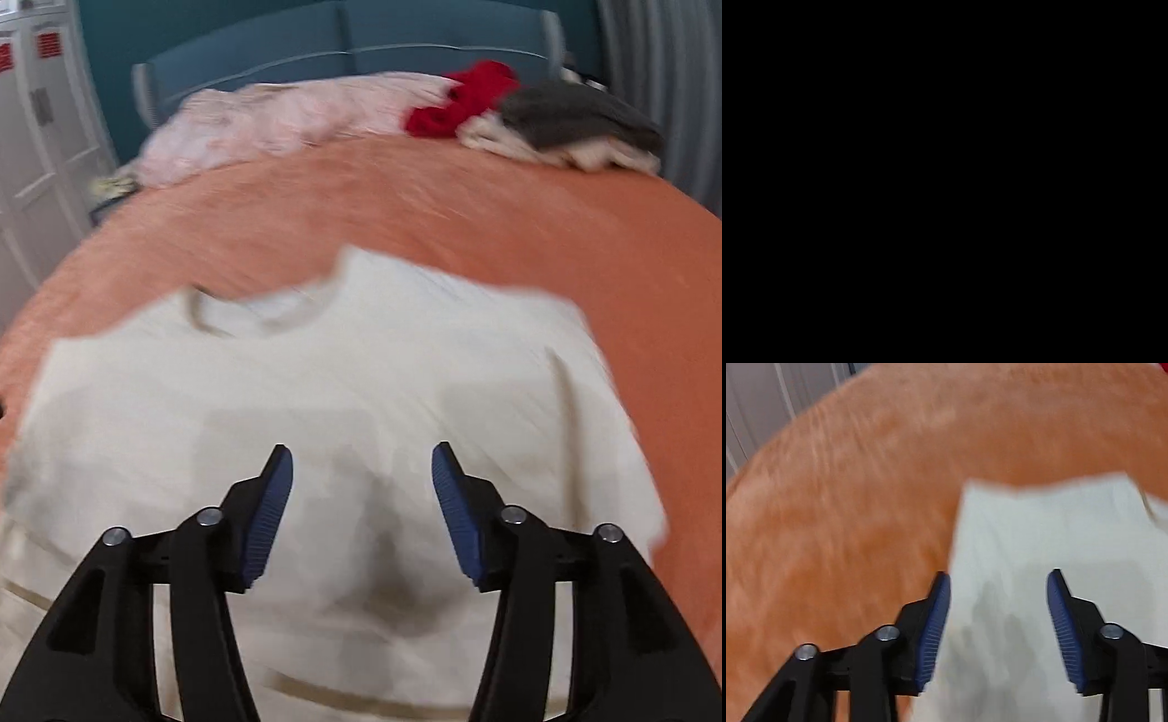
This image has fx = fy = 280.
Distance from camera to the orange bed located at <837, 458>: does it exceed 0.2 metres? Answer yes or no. Yes
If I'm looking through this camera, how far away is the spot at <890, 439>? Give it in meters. 0.415
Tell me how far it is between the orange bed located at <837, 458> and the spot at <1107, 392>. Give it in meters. 0.561
